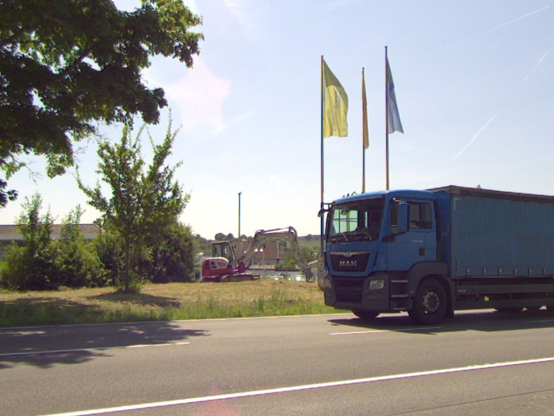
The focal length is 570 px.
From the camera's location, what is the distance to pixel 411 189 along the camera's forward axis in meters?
13.4

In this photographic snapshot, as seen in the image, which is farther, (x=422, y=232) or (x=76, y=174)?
(x=76, y=174)

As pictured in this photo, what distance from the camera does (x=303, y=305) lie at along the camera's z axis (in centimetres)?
1648

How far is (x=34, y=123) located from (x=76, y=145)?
397 centimetres

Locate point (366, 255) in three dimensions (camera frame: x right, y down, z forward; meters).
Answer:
(2.12, 1.11, 13.72)

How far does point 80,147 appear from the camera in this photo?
60.1 feet

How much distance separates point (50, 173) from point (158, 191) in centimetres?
451

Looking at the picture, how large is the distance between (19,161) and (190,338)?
1394 centimetres

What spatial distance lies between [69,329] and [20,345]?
203 centimetres

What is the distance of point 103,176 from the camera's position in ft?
69.7

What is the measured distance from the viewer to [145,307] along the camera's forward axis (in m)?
16.3

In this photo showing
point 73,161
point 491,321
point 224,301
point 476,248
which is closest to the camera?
point 491,321

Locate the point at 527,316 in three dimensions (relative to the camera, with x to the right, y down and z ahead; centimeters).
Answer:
(602, 255, 1410)

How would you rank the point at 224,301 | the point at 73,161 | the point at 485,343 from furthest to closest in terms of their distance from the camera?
the point at 73,161 → the point at 224,301 → the point at 485,343

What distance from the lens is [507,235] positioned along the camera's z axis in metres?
14.7

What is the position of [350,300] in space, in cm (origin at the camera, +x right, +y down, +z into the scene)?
(180, 222, 1412)

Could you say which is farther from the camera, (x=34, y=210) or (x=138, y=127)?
(x=34, y=210)

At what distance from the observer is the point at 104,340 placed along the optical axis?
353 inches

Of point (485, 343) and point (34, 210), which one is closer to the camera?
point (485, 343)

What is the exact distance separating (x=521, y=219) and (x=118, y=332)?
417 inches

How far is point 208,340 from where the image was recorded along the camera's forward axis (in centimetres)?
917

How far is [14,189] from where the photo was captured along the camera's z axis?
15.5 m

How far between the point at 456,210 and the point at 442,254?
1173mm
